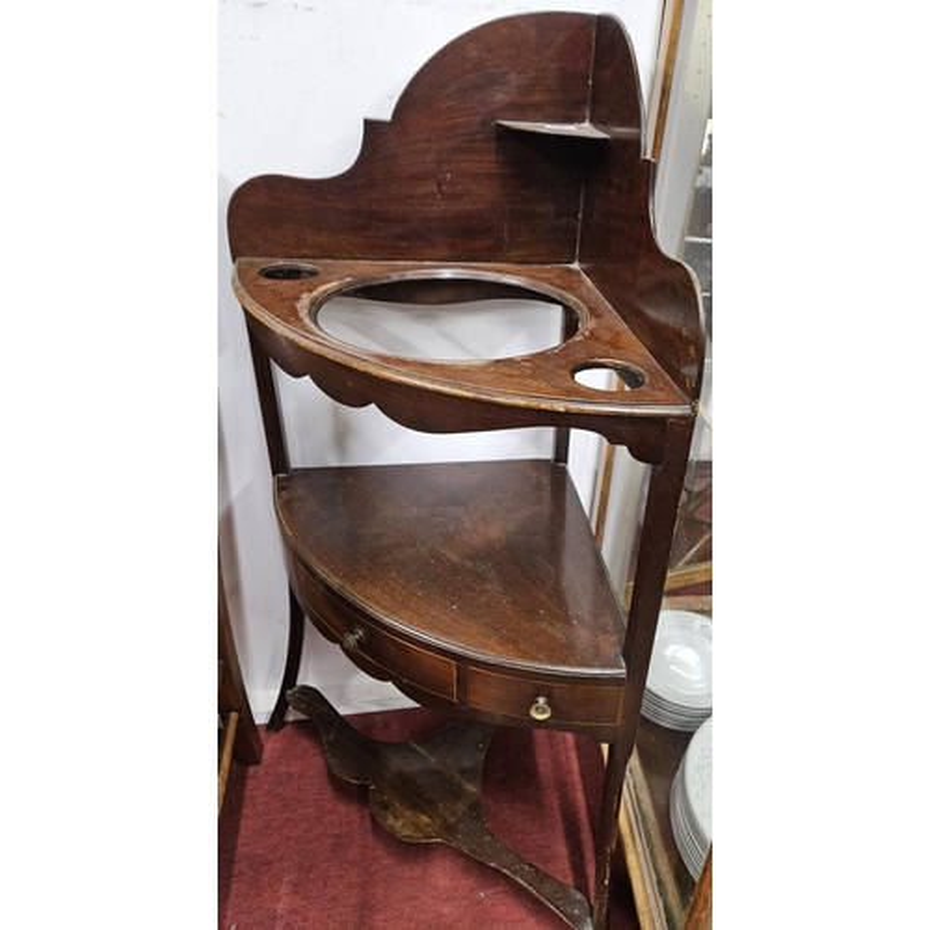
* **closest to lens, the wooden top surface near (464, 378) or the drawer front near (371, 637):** the wooden top surface
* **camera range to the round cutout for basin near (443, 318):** 1302 mm
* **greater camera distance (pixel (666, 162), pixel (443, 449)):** pixel (443, 449)
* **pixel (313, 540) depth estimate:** 1191 mm
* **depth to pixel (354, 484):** 1314 mm
